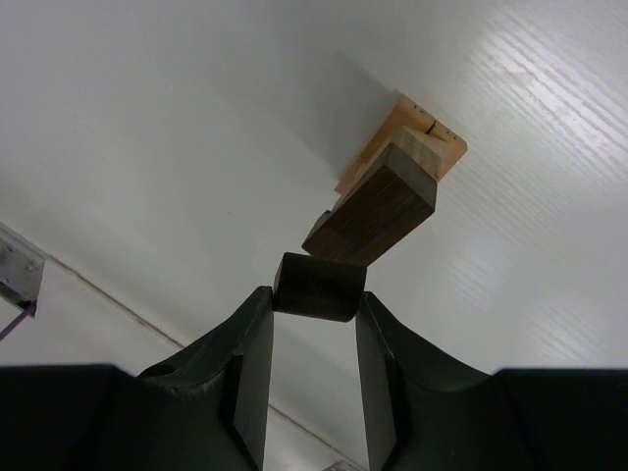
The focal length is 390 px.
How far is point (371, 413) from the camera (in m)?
0.103
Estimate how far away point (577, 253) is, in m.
0.255
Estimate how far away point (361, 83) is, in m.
0.238
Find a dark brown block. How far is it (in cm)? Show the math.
Location: (317, 288)
Edges: (274, 280), (360, 294)
Size in pixels = √((360 - 274)² + (294 - 280)²) = 87 px
Real size ≈ 3.0 cm
Depth = focal length · real size / size in pixels = 390 · 3.0 / 87 = 13.4 cm
